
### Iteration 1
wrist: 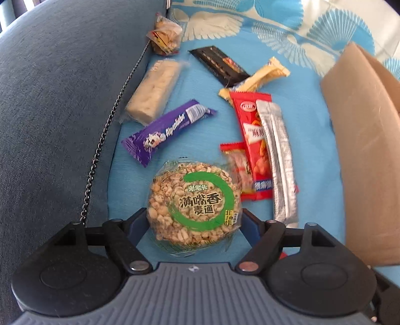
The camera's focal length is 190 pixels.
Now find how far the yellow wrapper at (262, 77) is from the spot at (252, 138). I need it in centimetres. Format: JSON {"result_cm": 10.1}
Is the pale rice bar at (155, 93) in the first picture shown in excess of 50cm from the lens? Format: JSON {"result": false}

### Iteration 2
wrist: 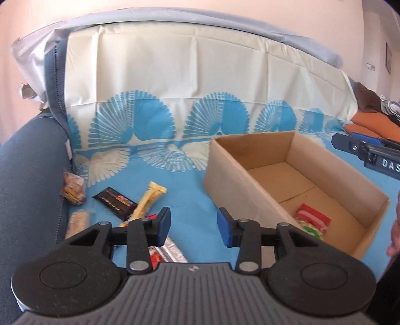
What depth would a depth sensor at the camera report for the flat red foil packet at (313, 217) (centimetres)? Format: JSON {"result_cm": 32.0}

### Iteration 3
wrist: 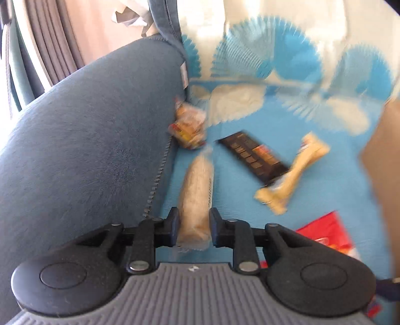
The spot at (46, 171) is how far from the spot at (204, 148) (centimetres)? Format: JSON {"result_cm": 24.3}
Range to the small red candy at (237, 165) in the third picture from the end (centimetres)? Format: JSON {"result_cm": 20.2}

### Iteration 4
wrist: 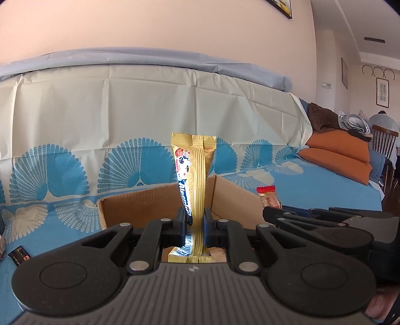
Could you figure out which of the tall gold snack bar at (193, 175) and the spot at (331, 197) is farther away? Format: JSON {"result": "spot at (331, 197)"}
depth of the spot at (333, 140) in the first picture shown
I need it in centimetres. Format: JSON {"result_cm": 24.7}
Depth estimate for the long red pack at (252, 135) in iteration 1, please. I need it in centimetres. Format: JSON {"result_cm": 21.8}

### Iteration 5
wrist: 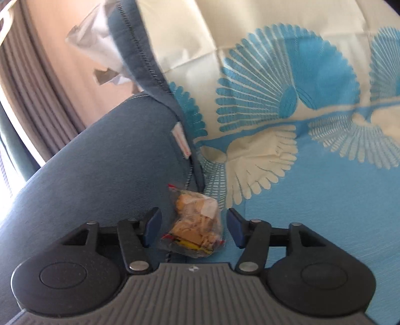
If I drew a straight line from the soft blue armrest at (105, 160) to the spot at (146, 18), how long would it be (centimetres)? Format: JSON {"result_cm": 27.5}
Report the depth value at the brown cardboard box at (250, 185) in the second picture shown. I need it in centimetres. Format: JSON {"result_cm": 27.8}
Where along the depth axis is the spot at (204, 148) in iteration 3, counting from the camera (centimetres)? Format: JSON {"result_cm": 30.6}

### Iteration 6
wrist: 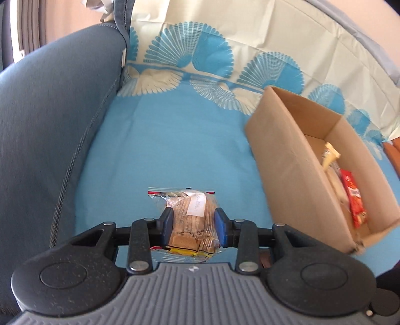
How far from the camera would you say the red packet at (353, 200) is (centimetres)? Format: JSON {"result_cm": 30.8}
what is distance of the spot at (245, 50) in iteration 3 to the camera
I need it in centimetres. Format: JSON {"result_cm": 33.8}
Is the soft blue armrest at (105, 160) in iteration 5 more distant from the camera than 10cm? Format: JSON {"result": true}
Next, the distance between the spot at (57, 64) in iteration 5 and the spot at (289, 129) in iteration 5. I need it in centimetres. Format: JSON {"result_cm": 79.1}
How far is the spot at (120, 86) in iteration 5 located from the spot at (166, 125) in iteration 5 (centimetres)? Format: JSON {"result_cm": 38.9}
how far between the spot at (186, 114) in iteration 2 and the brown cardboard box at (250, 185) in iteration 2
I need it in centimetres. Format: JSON {"result_cm": 38.1}
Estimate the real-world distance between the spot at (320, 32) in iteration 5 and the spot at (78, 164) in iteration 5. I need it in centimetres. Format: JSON {"result_cm": 39.6}
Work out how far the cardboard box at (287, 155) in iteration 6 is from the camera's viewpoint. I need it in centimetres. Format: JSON {"result_cm": 27.6}
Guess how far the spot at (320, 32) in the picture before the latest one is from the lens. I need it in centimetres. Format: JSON {"result_cm": 19.6}
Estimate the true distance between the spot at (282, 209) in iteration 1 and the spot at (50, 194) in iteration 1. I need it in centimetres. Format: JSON {"result_cm": 22.2}
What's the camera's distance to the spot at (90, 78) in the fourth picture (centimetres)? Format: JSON {"result_cm": 45.6}
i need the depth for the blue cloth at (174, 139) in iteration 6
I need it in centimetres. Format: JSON {"result_cm": 36.1}
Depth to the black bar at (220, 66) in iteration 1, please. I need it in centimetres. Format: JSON {"result_cm": 26.0}
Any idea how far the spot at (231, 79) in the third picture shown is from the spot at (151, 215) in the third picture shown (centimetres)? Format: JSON {"result_cm": 34.4}
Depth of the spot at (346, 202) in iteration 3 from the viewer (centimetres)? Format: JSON {"result_cm": 19.7}
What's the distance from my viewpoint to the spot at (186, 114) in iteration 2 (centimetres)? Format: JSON {"result_cm": 58.3}
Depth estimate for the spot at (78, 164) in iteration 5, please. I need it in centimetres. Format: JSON {"result_cm": 15.1}
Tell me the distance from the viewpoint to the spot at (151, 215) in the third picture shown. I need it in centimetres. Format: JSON {"result_cm": 20.6}
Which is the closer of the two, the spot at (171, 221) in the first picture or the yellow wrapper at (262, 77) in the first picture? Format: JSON {"result": "spot at (171, 221) in the first picture"}
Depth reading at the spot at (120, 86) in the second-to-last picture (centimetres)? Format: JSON {"result_cm": 52.4}
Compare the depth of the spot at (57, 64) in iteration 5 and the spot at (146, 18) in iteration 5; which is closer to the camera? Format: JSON {"result": "spot at (146, 18) in iteration 5"}
